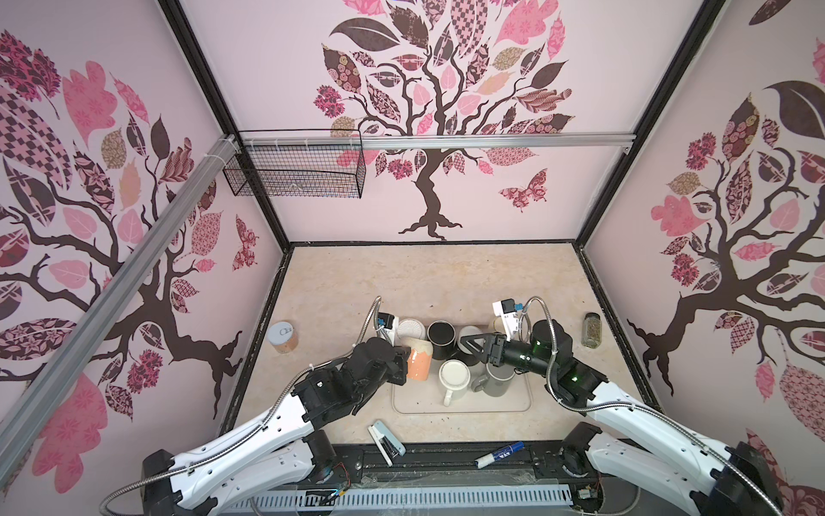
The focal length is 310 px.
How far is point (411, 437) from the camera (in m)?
0.80
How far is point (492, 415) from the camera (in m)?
0.83
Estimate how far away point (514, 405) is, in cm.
84.0
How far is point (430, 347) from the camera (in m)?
0.79
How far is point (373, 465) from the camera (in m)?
0.76
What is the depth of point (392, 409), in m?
0.83
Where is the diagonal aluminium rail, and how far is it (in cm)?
(187, 191), 73.0 cm
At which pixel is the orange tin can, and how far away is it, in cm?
(281, 335), 91.9 cm
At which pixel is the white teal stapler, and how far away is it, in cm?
(390, 449), 76.0 cm
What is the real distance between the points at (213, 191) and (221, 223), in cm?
8.7
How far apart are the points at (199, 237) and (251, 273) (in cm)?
26.4
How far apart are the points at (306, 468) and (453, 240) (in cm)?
89.4
